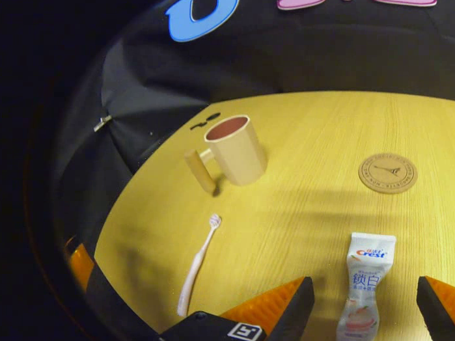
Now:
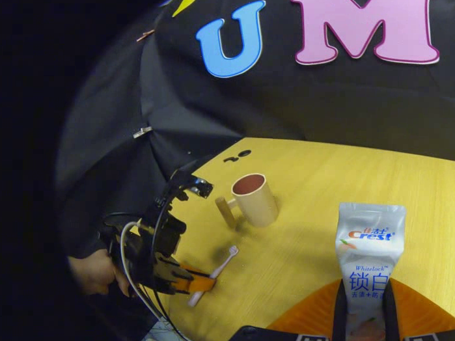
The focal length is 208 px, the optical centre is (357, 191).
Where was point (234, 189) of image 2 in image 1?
[207, 136]
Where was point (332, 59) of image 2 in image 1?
[320, 1]
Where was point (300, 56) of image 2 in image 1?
[283, 2]
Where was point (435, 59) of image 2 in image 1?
[433, 3]
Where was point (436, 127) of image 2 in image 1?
[432, 66]
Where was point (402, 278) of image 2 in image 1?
[451, 215]
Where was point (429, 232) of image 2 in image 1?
out of view
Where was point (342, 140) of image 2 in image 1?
[326, 86]
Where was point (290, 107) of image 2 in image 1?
[266, 56]
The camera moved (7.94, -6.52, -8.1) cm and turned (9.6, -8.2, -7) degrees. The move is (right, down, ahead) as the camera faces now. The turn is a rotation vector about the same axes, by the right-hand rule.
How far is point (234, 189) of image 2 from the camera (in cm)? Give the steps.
Match in image 1: (207, 136)
Lens distortion: too large to triangulate
Depth ≈ 36.0 cm
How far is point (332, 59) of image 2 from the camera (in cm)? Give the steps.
Match in image 1: (320, 1)
Lens distortion: too large to triangulate
Depth ≈ 43.4 cm
